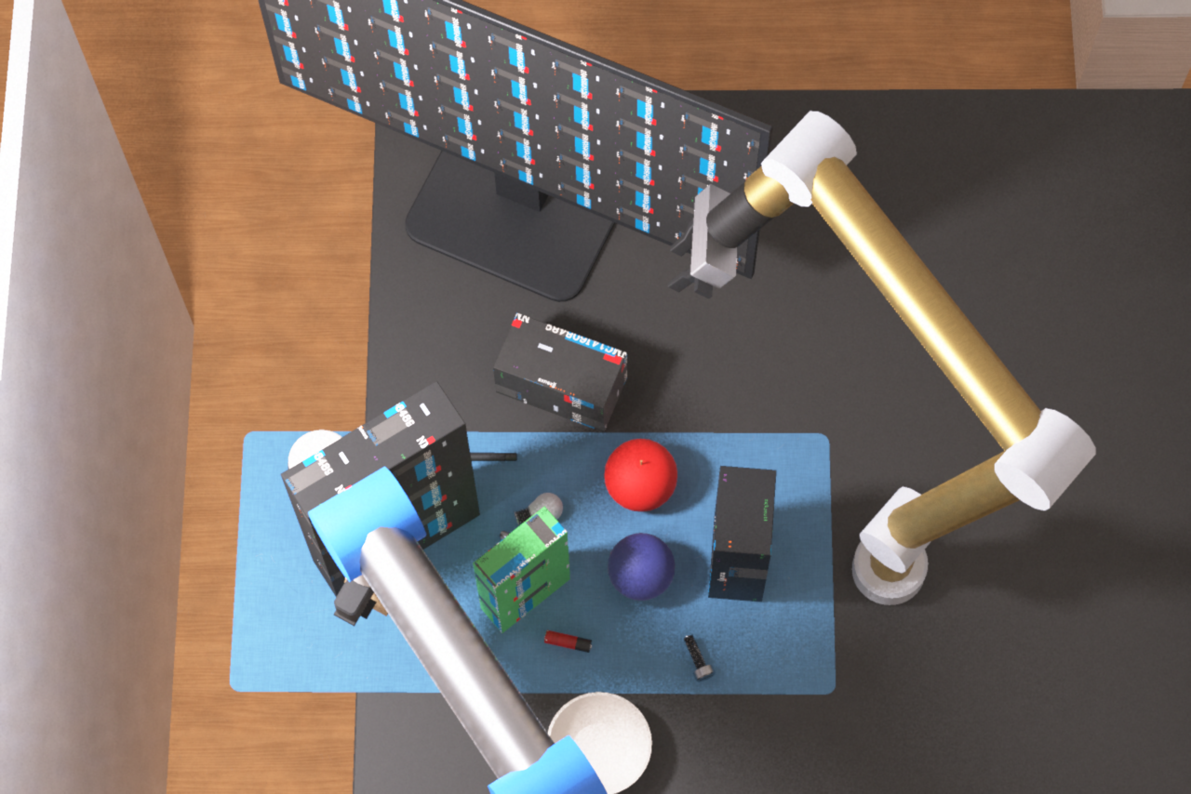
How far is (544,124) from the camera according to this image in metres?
2.70

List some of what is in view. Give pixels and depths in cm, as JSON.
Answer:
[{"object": "battery", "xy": [568, 641], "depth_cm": 276.2}]

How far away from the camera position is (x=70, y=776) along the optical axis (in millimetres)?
2871

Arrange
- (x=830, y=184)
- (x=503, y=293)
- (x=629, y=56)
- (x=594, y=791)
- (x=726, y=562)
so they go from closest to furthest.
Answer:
(x=594, y=791)
(x=830, y=184)
(x=726, y=562)
(x=503, y=293)
(x=629, y=56)

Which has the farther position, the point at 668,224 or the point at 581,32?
the point at 581,32

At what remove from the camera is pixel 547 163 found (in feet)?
9.14

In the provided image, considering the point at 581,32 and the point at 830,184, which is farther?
the point at 581,32

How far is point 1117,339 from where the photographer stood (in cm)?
289.5

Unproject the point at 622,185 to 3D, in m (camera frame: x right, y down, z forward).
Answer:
(0.028, -0.227, 2.753)

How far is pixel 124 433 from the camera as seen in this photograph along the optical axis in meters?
3.19

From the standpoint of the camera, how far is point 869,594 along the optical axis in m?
2.77

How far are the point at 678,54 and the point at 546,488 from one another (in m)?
1.22

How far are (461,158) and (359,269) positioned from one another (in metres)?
0.90

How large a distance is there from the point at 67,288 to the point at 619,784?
82.5 cm

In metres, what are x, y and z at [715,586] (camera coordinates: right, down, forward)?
(0.129, 0.202, 2.748)

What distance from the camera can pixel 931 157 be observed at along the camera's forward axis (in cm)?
297.7

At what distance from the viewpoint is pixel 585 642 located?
2.76 metres

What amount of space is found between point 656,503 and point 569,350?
0.19m
